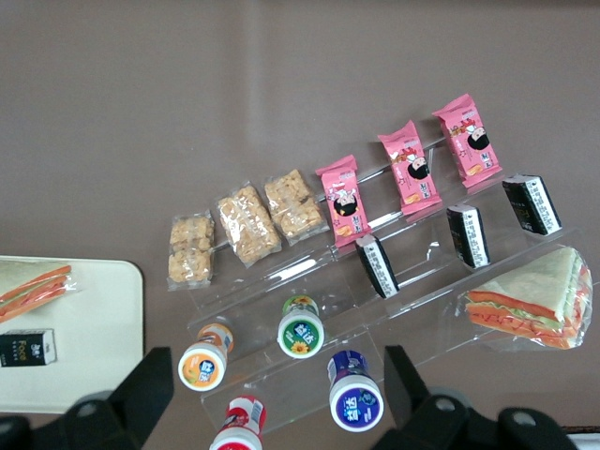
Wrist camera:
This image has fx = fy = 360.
Would an arrow drawn from the gripper pointing toward the sandwich aim to the left or right?
Answer:
right
An arrow drawn on the photo from the sandwich to the green gum points which way horizontally, left or right?
Answer:
left
